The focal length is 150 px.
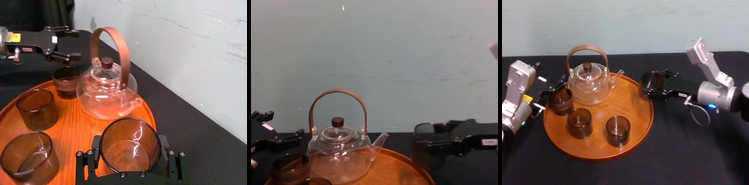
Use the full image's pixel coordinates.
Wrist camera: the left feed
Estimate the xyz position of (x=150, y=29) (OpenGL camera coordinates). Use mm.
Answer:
(81, 204, -473)

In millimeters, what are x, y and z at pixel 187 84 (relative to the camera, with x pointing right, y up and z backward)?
(176, 30, -421)

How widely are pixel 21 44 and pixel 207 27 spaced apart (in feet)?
1.325

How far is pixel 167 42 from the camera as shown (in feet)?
1.426

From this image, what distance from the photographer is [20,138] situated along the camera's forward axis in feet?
0.755

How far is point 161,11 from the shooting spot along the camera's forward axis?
41.9cm

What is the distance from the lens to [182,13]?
1.221 feet

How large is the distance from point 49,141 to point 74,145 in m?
0.064

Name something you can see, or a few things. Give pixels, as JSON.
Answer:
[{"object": "glass", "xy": [130, 148]}]

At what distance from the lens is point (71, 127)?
1.065 feet

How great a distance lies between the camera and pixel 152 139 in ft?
0.596

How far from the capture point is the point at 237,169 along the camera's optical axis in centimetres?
28.9

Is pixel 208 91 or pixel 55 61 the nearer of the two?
pixel 55 61

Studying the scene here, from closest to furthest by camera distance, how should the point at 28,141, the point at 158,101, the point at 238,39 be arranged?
the point at 28,141
the point at 238,39
the point at 158,101

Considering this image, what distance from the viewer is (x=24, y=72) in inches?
18.66

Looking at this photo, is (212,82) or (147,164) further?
(212,82)

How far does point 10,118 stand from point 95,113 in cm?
18.3

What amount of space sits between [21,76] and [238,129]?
0.599 meters
